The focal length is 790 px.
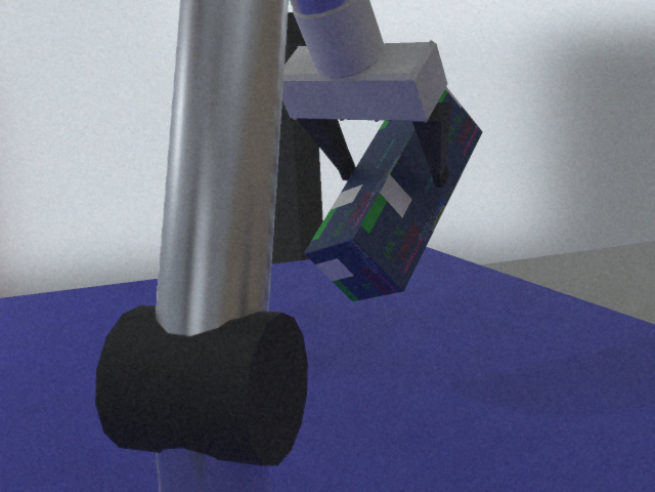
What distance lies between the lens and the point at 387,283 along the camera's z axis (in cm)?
67.6

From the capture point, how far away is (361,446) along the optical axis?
597mm

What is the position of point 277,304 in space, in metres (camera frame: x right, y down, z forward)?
(-0.064, 0.075, 1.018)

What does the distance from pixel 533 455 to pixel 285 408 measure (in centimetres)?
24.9

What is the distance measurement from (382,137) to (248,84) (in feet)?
1.256

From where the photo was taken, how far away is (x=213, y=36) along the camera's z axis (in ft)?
1.298

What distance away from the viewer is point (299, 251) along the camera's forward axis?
1902 mm

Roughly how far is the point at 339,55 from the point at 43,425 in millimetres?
391

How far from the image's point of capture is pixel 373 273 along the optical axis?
674mm

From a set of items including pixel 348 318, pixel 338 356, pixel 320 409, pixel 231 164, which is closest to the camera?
pixel 231 164

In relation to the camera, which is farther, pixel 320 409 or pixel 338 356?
pixel 338 356

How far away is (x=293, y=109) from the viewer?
0.688 metres

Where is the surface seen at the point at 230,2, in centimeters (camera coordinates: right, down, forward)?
(-4.8, -12.2, 39.8)

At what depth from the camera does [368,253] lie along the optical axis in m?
0.658

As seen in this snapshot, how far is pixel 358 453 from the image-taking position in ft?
1.921

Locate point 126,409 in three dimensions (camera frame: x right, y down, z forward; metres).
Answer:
(-0.096, 0.078, 0.380)

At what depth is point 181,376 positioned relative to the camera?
1.211 ft

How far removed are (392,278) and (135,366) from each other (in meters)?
0.327

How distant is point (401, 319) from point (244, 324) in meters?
0.563

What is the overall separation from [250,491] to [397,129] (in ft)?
1.444

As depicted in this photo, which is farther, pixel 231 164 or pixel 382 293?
pixel 382 293

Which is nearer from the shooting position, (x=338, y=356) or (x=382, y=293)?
(x=382, y=293)

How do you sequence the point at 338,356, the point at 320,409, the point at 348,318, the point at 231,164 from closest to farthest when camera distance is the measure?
the point at 231,164, the point at 320,409, the point at 338,356, the point at 348,318
